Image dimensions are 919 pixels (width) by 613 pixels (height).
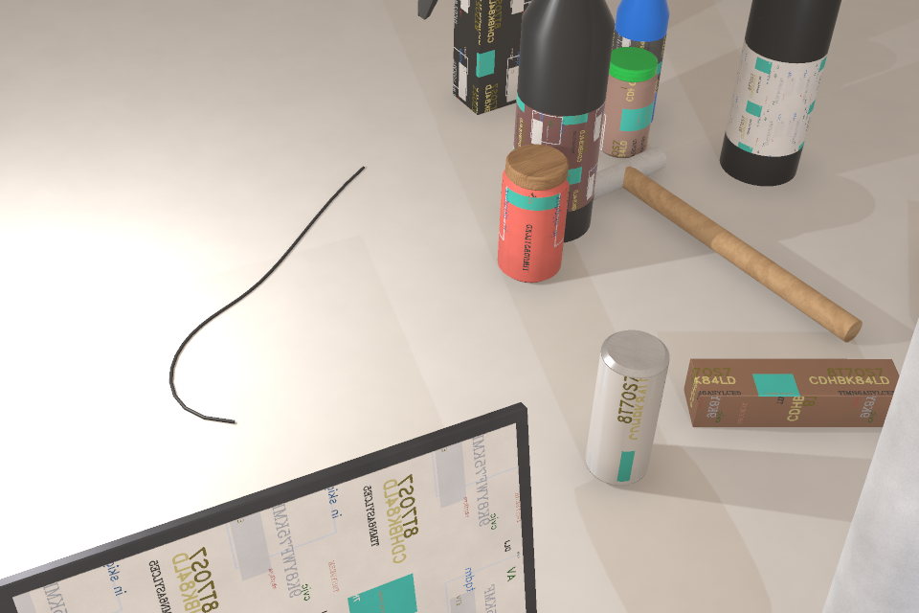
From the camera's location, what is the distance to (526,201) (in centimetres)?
106.8

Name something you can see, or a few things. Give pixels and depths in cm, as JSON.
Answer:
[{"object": "box", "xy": [790, 392], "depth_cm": 97.4}, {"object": "hammer", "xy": [723, 240], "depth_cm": 116.2}]

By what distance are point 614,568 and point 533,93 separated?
0.46 m

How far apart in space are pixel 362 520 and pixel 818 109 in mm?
944

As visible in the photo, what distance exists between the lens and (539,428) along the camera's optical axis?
99.0cm

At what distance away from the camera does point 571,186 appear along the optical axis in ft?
3.75

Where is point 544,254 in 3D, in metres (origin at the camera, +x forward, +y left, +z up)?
(1.110, -0.083, 0.051)

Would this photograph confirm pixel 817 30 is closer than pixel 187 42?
Yes

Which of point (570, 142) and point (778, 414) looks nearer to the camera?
point (778, 414)

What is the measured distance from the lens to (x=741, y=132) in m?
1.25

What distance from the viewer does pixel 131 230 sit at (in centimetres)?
119.0

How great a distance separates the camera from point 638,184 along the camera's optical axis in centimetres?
123.7

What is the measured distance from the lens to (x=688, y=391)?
39.77 inches

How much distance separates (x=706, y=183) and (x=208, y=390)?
0.61 m

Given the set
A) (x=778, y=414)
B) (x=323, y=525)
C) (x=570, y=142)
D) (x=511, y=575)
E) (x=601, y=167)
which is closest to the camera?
(x=323, y=525)

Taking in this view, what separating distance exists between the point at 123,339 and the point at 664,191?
1.904 feet

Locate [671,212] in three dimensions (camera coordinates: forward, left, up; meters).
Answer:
(1.206, -0.226, 0.100)

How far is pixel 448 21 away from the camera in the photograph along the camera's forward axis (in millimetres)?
1557
